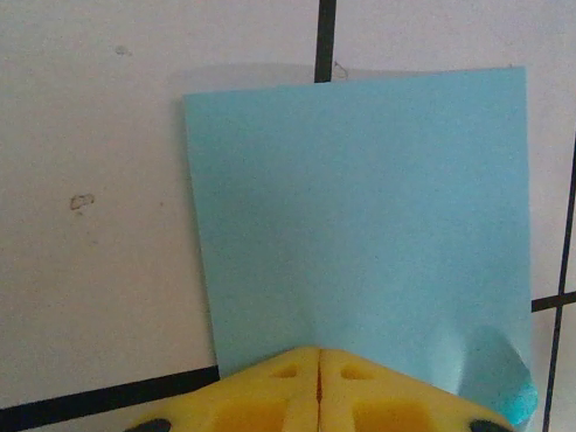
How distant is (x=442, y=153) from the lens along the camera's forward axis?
0.105 metres

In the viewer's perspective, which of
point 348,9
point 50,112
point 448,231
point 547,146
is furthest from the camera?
point 547,146

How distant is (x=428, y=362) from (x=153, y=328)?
0.069m

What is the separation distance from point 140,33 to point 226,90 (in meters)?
0.016

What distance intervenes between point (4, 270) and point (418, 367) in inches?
3.50

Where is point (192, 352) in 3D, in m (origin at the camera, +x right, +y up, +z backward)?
(-0.016, -0.023, -0.081)

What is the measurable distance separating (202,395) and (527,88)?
0.368ft

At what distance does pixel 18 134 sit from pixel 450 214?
0.089 m

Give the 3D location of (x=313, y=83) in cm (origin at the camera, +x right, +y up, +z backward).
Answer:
(0.5, 2.5, -8.6)

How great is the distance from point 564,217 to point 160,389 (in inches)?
5.05

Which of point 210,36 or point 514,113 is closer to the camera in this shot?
point 210,36

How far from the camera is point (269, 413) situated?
73mm

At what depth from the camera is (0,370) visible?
6.6 centimetres

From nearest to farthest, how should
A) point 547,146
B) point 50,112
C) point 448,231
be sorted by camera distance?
point 50,112 < point 448,231 < point 547,146

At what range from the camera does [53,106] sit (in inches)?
2.56

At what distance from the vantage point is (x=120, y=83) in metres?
0.069

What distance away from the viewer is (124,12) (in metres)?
0.068

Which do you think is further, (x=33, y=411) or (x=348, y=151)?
(x=348, y=151)

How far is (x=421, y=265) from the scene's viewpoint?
107 mm

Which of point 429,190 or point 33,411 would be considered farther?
point 429,190

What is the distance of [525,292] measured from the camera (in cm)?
13.0

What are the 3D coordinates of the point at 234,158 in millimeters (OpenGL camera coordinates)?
(-9, 10, -80)

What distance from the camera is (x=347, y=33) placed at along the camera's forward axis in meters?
0.089
